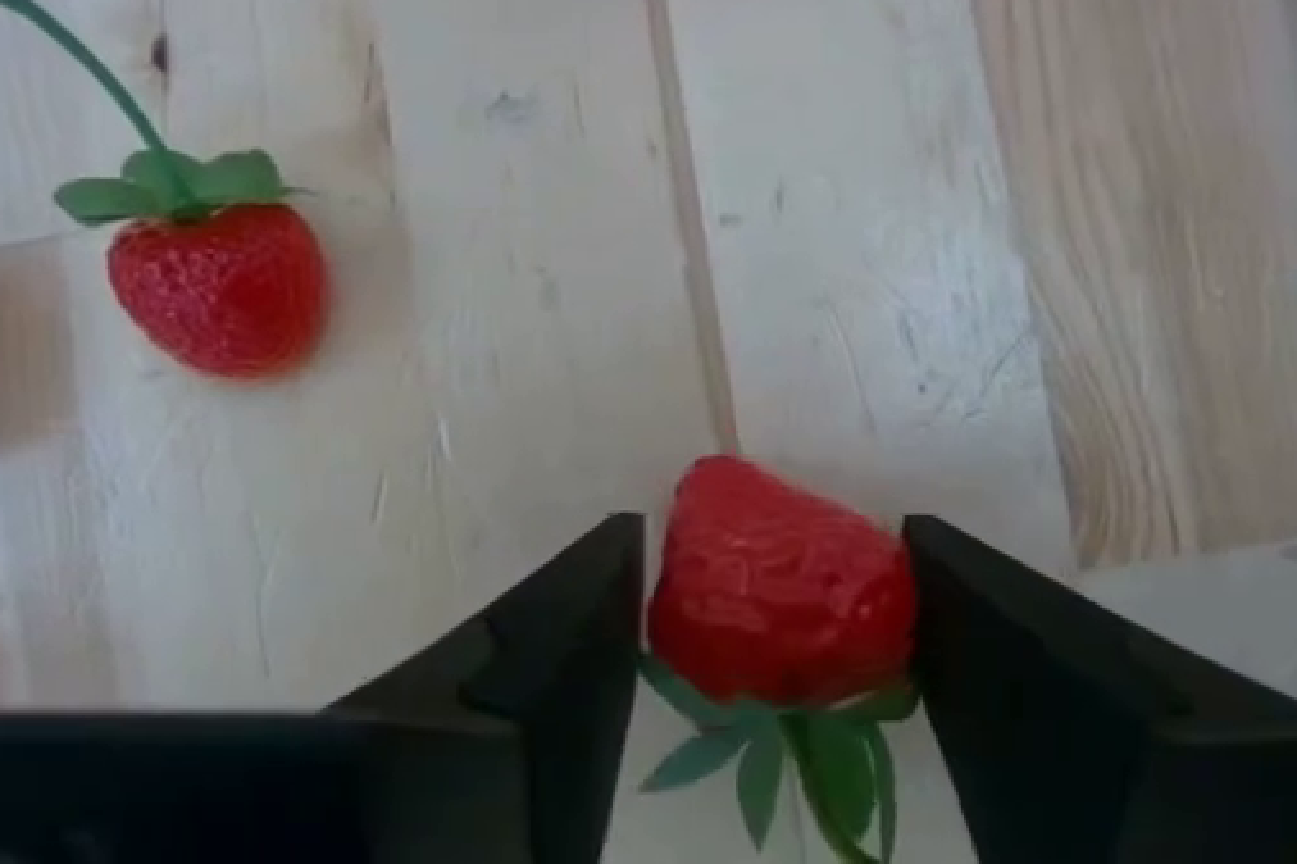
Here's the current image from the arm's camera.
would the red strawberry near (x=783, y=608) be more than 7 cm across No.
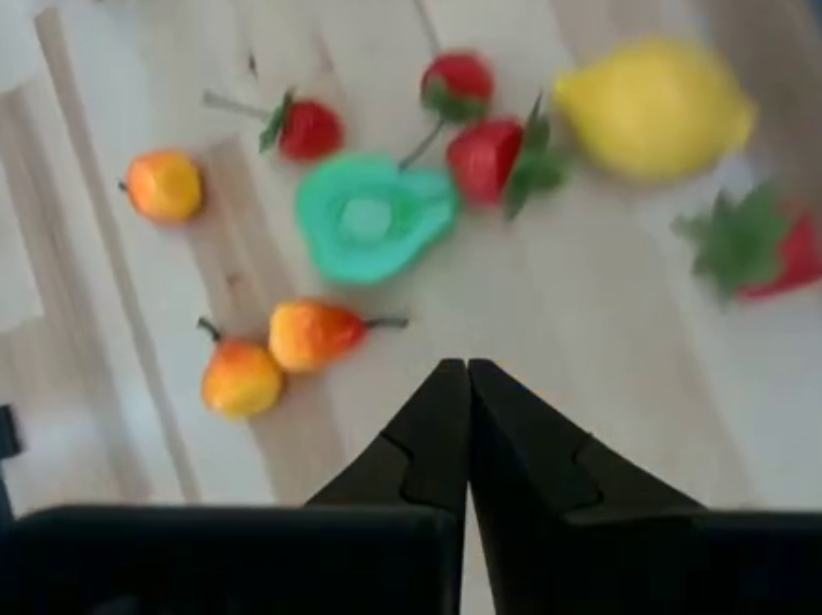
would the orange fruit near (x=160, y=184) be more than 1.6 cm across Yes.
